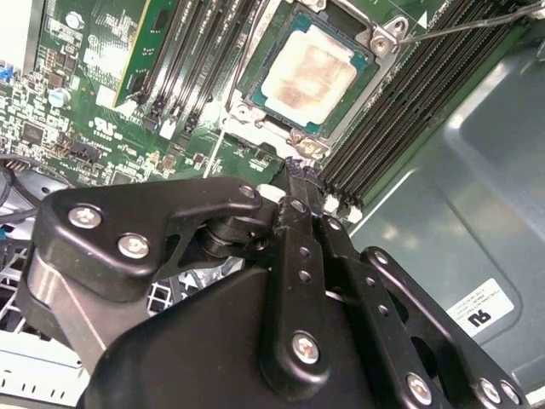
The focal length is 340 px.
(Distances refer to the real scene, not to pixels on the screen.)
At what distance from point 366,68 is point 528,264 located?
0.411ft

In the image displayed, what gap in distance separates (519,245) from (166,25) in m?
0.193

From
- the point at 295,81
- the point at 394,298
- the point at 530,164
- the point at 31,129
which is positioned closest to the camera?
the point at 394,298

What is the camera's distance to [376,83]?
7.64 inches

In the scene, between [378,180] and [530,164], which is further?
[378,180]

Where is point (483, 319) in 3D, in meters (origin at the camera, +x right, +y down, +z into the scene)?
(0.092, 0.050, 0.144)

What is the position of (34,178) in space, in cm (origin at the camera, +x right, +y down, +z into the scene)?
(-17.0, -1.8, 24.0)

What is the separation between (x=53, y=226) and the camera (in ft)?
0.209

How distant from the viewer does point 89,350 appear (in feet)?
0.202

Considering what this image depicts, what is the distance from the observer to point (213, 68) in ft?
0.613

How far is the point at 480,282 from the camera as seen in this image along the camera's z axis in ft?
0.498

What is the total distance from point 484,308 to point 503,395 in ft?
0.246

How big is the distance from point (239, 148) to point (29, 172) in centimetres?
15.3

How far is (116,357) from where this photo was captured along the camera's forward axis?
0.052 metres

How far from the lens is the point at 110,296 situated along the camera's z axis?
0.218ft

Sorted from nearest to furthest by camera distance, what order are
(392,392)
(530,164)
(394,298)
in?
(392,392) → (394,298) → (530,164)

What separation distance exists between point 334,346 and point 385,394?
0.046ft

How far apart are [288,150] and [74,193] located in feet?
0.497

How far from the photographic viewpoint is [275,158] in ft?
0.736

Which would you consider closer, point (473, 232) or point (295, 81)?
point (473, 232)

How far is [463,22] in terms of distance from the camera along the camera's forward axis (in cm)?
17.5

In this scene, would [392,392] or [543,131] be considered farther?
[543,131]

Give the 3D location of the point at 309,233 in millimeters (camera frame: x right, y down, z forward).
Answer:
(13, 10, 112)
